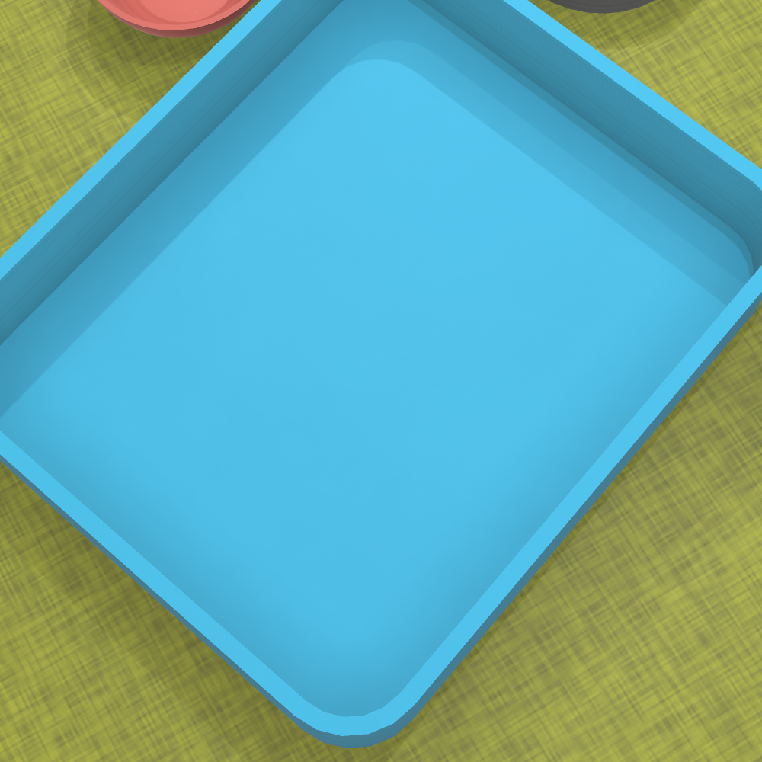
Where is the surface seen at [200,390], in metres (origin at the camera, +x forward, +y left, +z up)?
(0.707, 0.082, -0.004)

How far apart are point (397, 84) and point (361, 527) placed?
8.76 inches

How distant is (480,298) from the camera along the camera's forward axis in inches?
28.34

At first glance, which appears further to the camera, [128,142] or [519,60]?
[519,60]

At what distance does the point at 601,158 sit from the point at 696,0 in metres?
0.103

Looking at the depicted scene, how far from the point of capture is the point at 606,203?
2.411ft

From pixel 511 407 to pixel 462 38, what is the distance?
0.192 meters

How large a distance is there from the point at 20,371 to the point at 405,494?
18.6 cm

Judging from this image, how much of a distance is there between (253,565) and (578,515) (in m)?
0.144

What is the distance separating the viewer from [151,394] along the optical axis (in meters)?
0.706

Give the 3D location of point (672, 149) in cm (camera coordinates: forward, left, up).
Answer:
(71.2, -13.4, 10.6)

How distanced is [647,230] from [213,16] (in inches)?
9.39

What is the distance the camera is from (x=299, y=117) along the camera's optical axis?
75.1 centimetres

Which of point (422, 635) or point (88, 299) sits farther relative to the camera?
point (88, 299)

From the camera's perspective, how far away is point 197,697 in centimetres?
66.6

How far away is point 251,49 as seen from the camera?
28.49 inches

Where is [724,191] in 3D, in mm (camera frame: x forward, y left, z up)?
(708, -157, 87)

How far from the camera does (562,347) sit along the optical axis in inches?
28.02

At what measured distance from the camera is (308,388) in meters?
0.707

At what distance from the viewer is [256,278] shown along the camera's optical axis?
72.4 centimetres

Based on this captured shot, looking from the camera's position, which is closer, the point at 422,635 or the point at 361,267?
the point at 422,635
